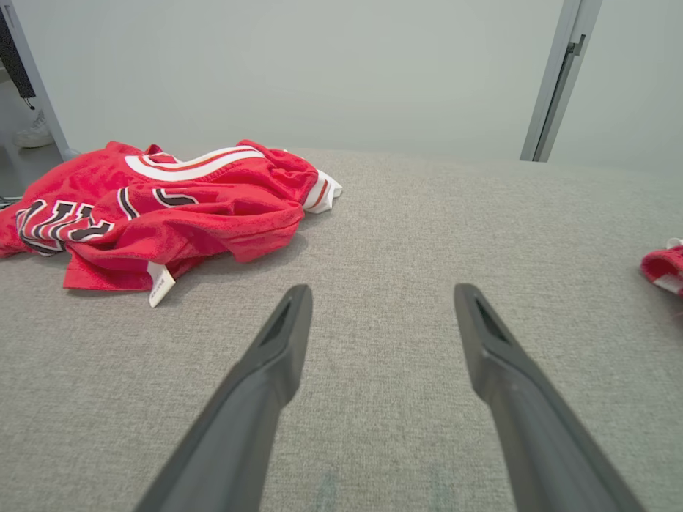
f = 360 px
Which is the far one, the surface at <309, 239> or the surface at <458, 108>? The surface at <458, 108>, by depth.
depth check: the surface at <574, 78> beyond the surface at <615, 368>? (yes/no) yes
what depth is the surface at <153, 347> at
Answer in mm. About 205 millimeters from the camera.
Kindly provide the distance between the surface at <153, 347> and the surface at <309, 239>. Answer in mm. Estimated: 116 millimeters.
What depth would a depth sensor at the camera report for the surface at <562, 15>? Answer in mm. It's about 484 millimeters away.
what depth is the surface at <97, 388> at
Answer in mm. 190 millimeters or so.
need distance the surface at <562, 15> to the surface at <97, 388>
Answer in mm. roughly 691 millimeters
